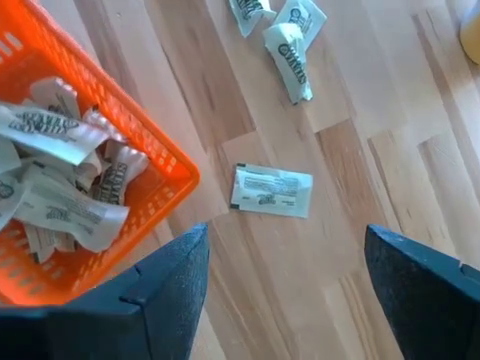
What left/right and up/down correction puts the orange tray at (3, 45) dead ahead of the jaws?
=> 16.7 cm to the left and 6.4 cm up in the end effector's frame.
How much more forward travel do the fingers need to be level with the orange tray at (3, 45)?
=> Estimated 11.5 cm.
